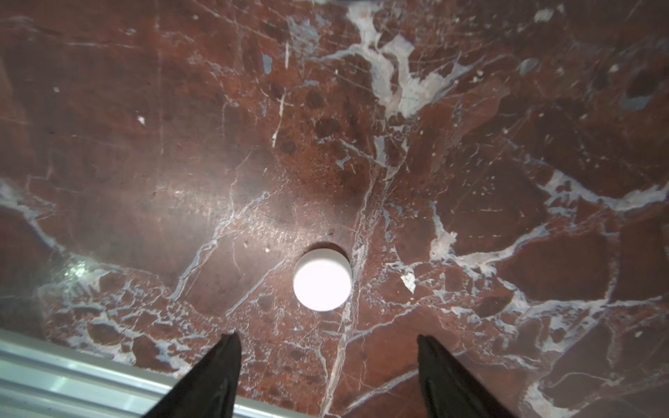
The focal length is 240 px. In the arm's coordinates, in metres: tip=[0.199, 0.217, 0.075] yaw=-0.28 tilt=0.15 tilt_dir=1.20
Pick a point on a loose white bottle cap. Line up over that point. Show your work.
Loose white bottle cap: at (322, 280)
Spot straight below the gripper: (327, 265)
Offset right in the picture ≈ -0.003 m
Offset up in the picture ≈ -0.010 m
Picture right, in the arm's axes = (cos(yaw), sin(yaw)) = (cos(-0.28), sin(-0.28)) = (0.961, -0.276)
Picture up, in the arm's axes = (-sin(yaw), cos(yaw)) = (0.276, 0.961)
Move = offset right * picture right + offset up * picture up = -0.003 * (0.961, -0.276) + (-0.010) * (0.276, 0.961) = (-0.006, -0.009) m
Target = tip + move = (0.199, 0.217) + (-0.006, -0.009) = (0.193, 0.208) m
Length of the move = sqrt((-0.006)^2 + (-0.009)^2) = 0.011 m
Lined up before moving (within 0.02 m)? 0.011 < 0.02, so yes
